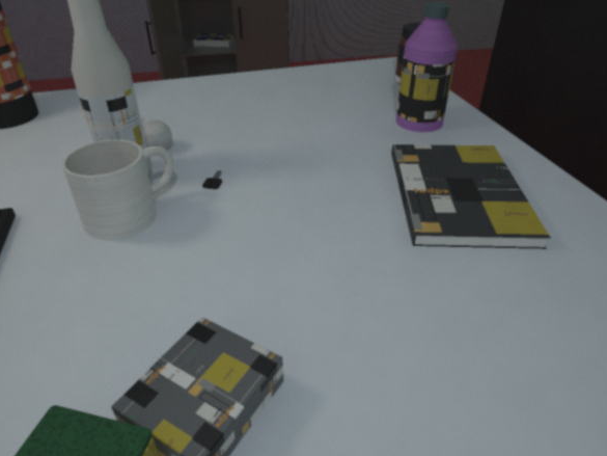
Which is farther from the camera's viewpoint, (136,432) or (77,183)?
(77,183)

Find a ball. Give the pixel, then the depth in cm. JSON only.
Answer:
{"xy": [157, 134], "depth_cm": 61.9}

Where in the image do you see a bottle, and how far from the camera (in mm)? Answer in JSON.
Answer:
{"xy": [101, 70], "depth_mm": 492}

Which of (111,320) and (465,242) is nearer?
(111,320)

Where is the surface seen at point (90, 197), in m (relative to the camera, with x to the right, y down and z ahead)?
(-0.209, -0.030, 0.462)

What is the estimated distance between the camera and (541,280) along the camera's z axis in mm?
446

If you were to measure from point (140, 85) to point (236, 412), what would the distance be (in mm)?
705

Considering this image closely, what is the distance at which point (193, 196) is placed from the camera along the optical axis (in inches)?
22.01

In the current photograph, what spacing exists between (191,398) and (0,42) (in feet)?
2.020

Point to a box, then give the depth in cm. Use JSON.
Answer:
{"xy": [202, 396], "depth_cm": 31.4}

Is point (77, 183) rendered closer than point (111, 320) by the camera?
No

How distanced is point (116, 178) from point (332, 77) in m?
0.533

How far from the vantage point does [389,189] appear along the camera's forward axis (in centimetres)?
57.1

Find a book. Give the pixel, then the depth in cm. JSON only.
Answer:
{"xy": [464, 198], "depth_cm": 52.9}

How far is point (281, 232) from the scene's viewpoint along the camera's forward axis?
505mm

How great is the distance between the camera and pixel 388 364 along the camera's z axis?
372mm

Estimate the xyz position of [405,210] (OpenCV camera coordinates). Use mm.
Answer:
(113, -20, 531)

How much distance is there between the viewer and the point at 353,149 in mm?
653

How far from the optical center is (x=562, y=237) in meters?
0.497

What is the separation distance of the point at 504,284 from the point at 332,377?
0.634 feet

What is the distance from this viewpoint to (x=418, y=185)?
0.551 metres
